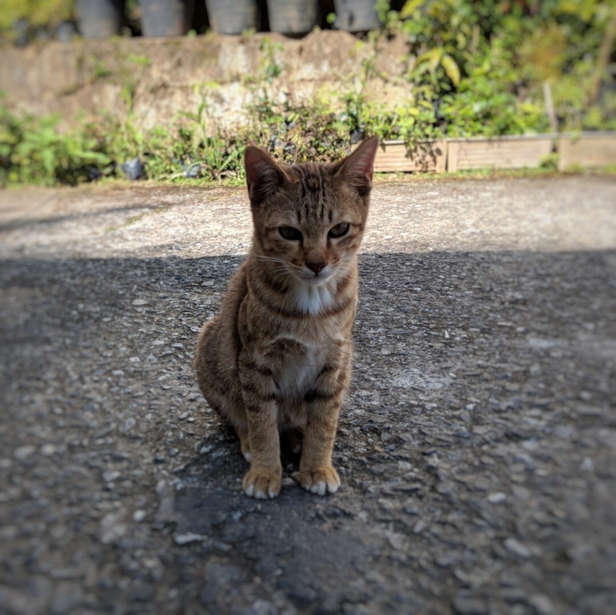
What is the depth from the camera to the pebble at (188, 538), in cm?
43.8
